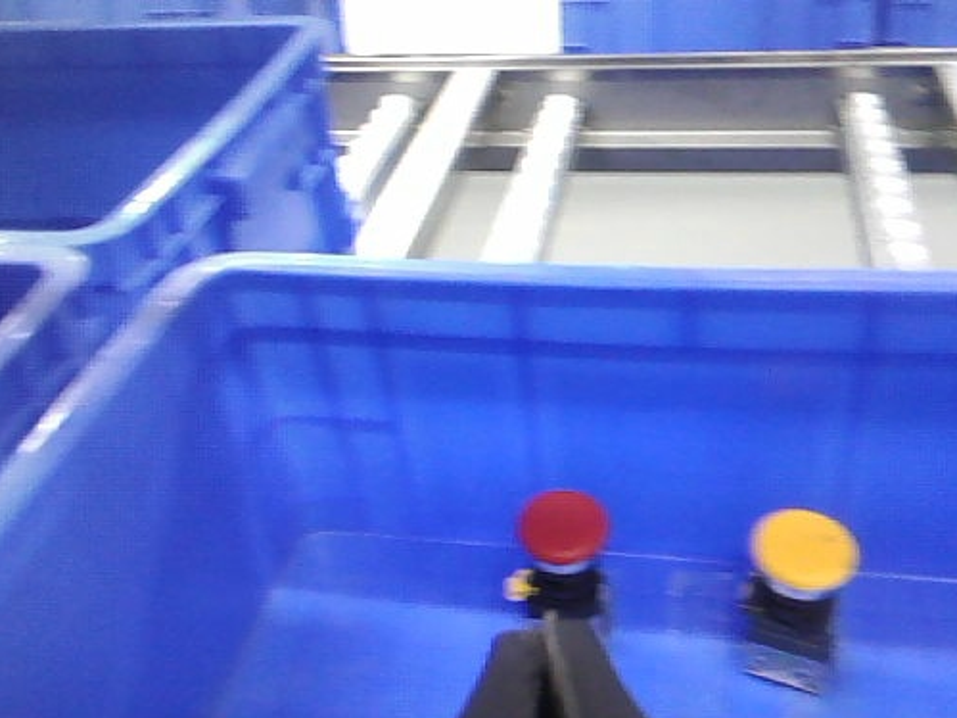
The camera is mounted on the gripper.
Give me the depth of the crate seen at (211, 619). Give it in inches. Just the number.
15.9
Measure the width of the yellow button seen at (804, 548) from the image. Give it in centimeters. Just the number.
3.9
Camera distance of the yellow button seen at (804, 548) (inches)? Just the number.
14.1
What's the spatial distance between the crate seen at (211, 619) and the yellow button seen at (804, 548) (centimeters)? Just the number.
24.7
